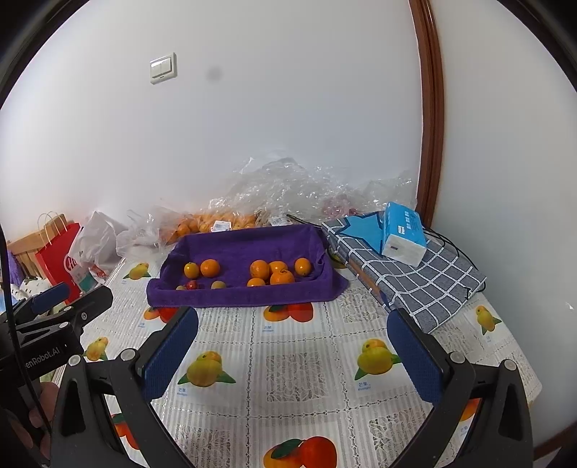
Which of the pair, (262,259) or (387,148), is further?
(387,148)

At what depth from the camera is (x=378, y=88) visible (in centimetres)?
49.7

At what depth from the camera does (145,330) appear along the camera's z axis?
0.320m

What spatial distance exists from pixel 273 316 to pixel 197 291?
142 mm

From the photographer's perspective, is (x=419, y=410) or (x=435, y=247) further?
(x=435, y=247)

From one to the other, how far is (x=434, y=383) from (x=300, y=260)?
37.5 centimetres

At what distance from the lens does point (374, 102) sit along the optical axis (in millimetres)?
522

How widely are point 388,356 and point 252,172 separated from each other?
561mm

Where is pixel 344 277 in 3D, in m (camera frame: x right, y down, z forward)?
(0.103, 0.063, 0.429)

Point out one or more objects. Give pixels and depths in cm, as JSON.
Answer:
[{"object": "purple towel-lined tray", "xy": [249, 244], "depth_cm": 53.6}, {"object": "checked cloth", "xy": [414, 277], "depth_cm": 38.5}, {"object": "blue tissue pack", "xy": [401, 234], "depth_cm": 39.9}, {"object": "small red fruit", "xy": [191, 284], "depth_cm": 39.4}]

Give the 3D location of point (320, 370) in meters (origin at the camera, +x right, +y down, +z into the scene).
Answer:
(0.038, 0.172, 0.266)

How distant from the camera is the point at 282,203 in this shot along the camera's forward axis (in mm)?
605

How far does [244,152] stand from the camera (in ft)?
1.924

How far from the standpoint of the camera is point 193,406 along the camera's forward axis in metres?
0.214

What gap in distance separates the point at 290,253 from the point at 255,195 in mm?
225

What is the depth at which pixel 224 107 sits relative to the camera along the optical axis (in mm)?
512

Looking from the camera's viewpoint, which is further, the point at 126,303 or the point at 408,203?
the point at 408,203

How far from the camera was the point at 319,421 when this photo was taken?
203mm
